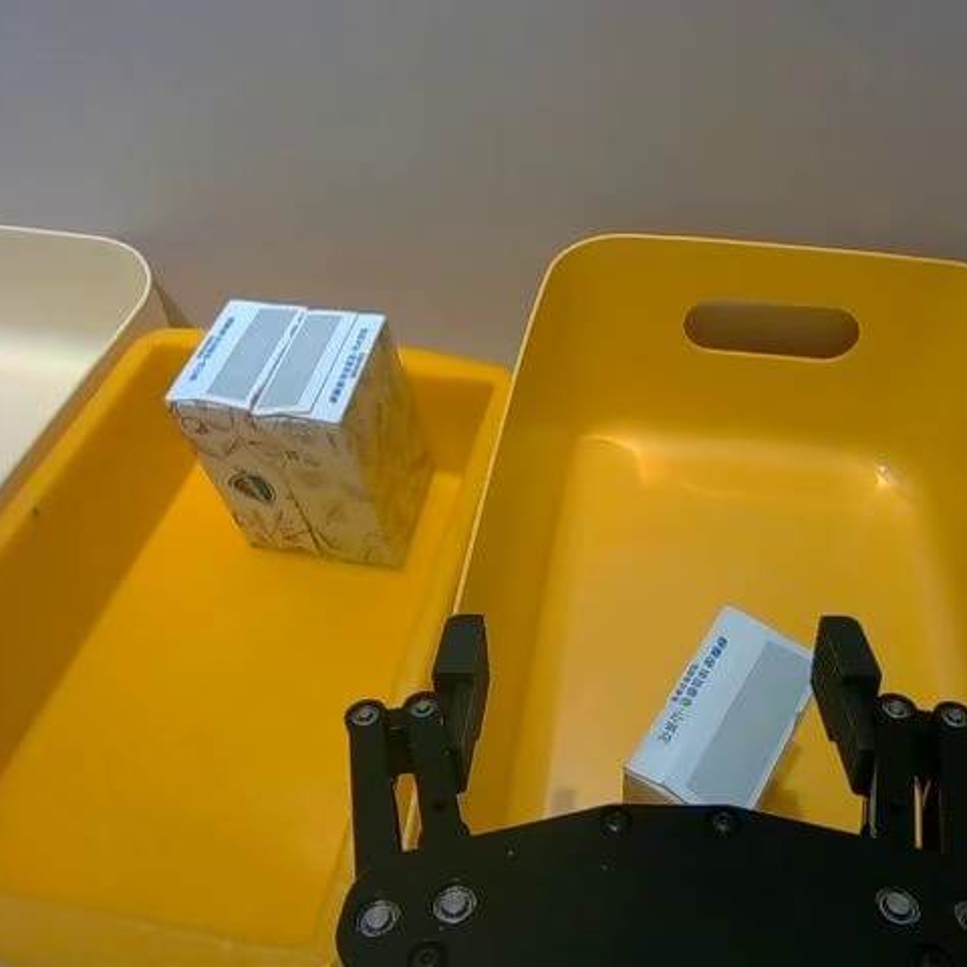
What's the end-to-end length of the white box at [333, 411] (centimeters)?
11.3 centimeters
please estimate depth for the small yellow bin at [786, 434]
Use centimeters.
41.2 centimeters
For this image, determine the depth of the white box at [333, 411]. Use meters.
0.288 meters
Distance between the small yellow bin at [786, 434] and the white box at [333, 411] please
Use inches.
9.0 inches
